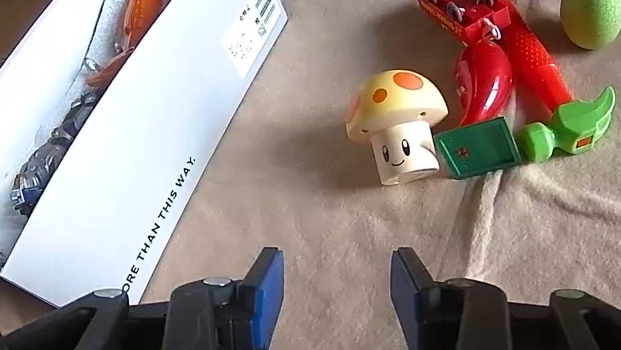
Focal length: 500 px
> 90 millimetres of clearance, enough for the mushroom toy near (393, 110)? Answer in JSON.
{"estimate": true}
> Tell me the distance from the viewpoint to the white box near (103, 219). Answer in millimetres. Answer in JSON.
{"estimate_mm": 302}
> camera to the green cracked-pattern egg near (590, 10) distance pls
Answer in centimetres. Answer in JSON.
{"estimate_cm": 30.8}
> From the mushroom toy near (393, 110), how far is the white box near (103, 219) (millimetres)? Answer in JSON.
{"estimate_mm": 200}
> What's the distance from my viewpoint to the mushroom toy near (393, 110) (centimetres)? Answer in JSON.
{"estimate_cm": 29.4}
